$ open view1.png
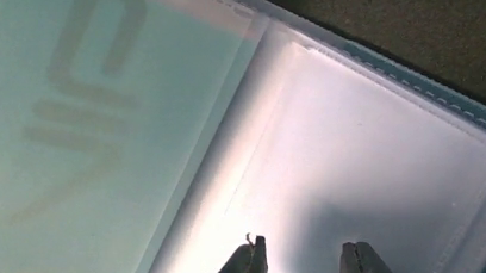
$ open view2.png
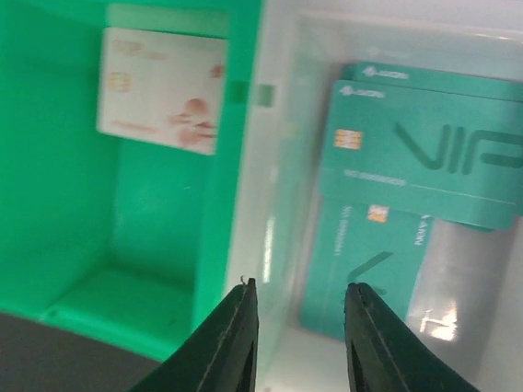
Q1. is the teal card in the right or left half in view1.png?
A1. left

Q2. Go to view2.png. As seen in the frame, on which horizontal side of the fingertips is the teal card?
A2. right

